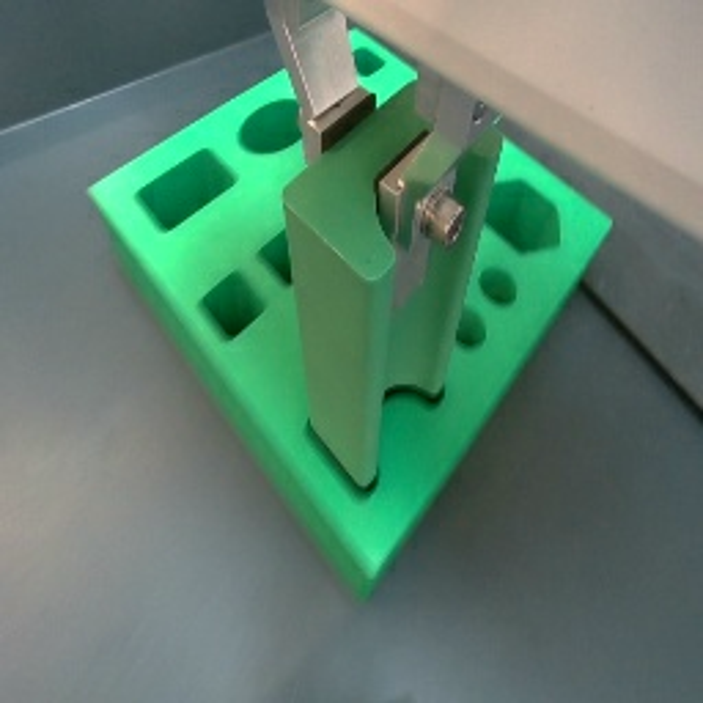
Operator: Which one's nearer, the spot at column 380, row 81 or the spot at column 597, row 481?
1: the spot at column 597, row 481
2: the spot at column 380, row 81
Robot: 1
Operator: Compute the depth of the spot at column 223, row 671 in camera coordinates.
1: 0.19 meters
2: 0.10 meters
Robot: 1
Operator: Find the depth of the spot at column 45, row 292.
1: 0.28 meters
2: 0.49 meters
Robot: 1
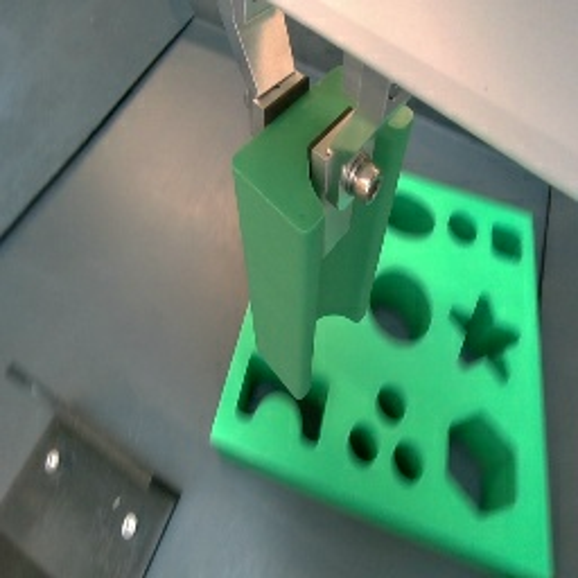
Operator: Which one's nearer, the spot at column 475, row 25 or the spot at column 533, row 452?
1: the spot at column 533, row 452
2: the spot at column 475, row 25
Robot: 2
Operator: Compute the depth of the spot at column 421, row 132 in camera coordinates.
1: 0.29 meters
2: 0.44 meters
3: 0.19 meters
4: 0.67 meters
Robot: 2
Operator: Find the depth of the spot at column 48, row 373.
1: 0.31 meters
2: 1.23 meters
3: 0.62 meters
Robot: 1
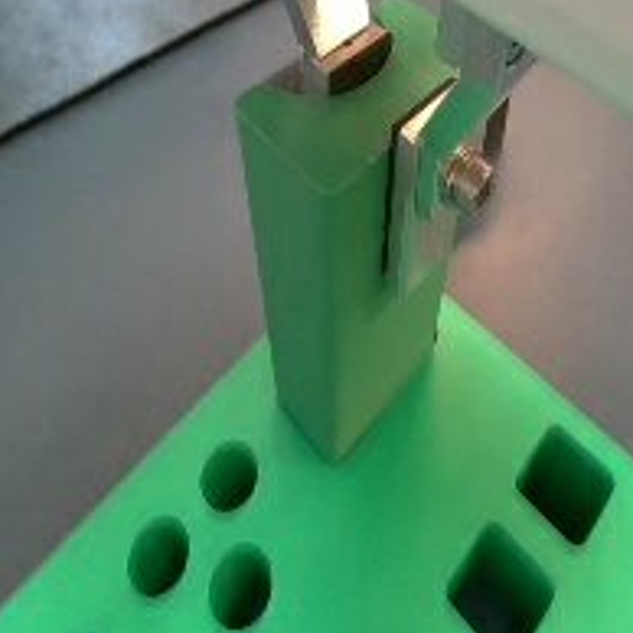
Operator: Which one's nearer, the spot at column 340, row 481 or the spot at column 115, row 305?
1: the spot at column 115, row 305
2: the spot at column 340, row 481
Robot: 2
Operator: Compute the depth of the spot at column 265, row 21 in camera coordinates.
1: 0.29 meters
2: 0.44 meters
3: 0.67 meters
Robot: 2
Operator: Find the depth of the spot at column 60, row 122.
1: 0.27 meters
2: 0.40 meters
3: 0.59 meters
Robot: 2
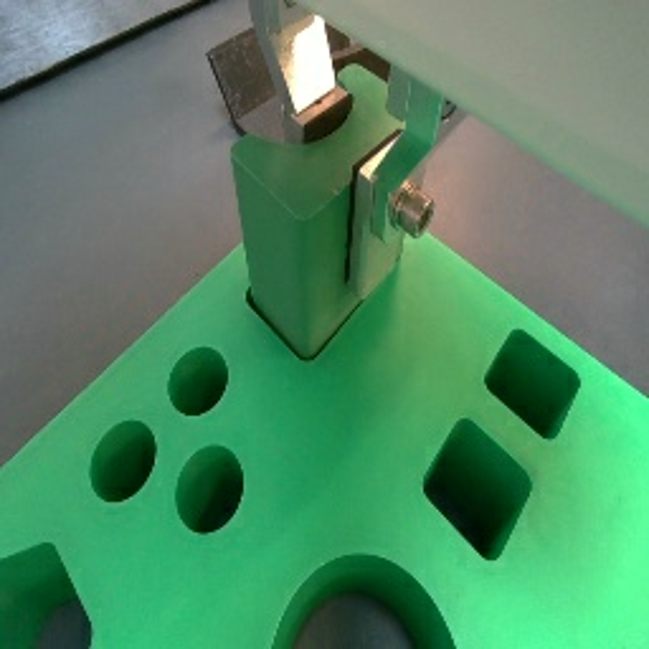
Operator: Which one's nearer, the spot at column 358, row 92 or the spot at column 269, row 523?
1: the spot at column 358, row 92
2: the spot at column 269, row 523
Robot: 2
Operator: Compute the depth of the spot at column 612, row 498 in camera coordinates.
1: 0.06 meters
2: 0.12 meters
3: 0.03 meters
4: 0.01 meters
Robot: 2
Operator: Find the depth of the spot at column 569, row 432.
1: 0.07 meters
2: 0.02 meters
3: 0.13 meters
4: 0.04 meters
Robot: 3
